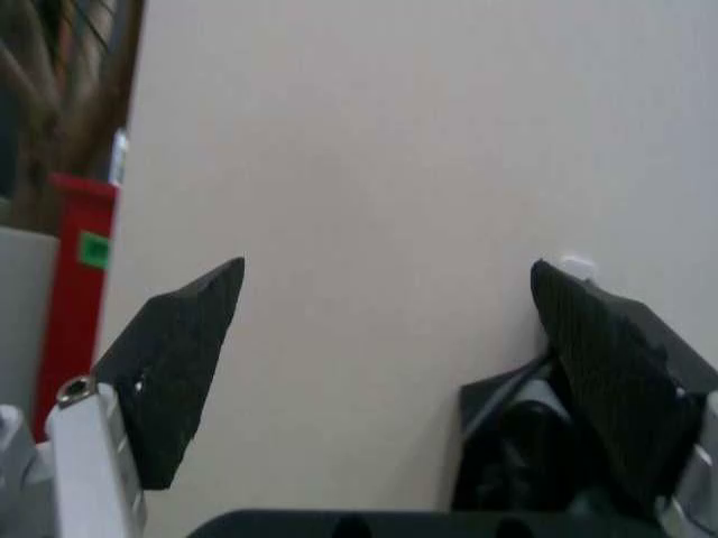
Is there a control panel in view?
No.
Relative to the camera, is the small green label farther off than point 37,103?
No.
